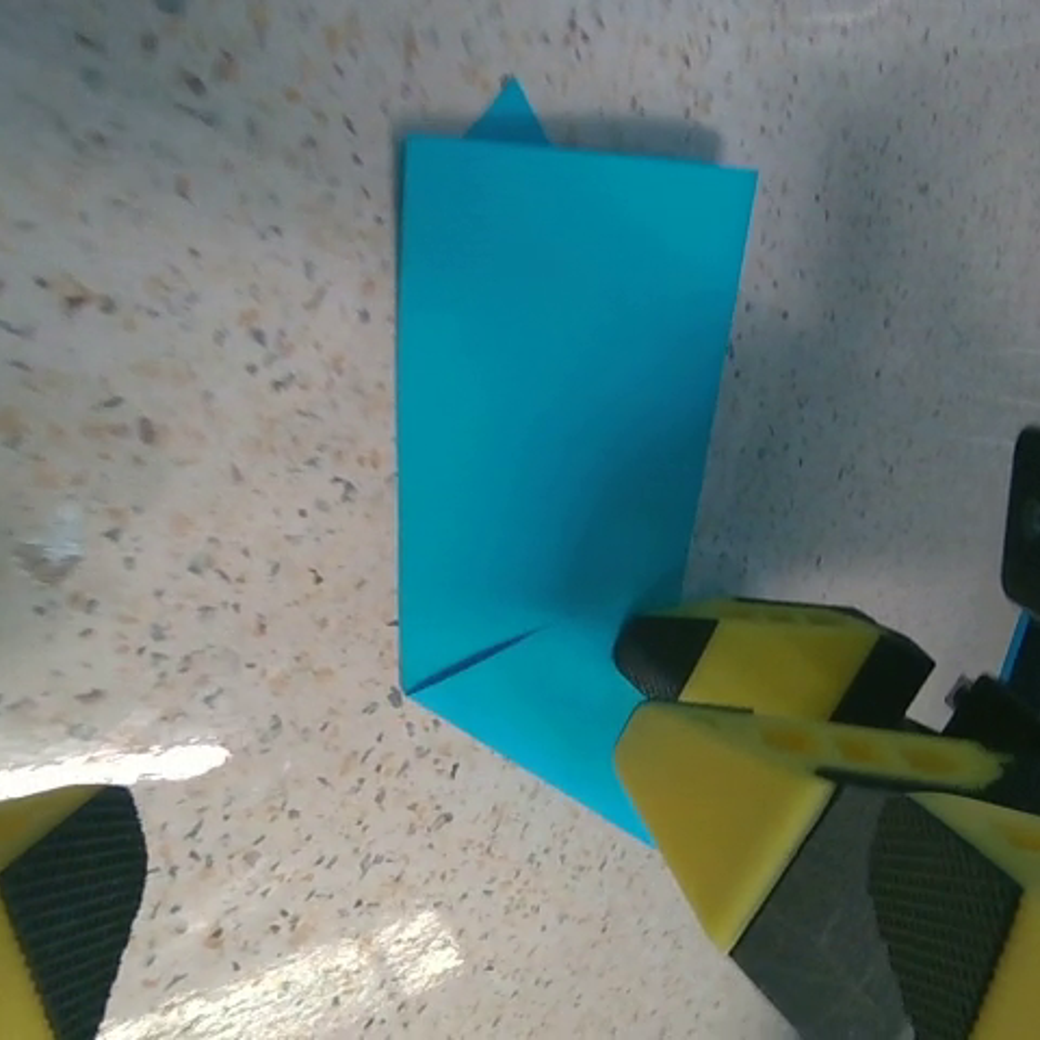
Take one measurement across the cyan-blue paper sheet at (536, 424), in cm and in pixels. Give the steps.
Physical size ≈ 12.3 cm
Opposite edges: (484, 742), (582, 152)
Size in the image = √((582 − 484)² + (742 − 152)²) = 598 px
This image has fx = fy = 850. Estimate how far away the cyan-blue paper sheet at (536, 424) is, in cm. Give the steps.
Distance from the camera = focal length × physical size / size in the image = 850 × 12.3 / 598 = 17.5 cm
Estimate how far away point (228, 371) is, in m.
0.121
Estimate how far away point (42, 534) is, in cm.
10.9
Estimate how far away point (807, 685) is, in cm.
21.2
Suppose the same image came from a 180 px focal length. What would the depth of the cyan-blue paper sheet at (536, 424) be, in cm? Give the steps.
Distance from the camera = focal length × physical size / size in the image = 180 × 12.3 / 598 = 3.7 cm
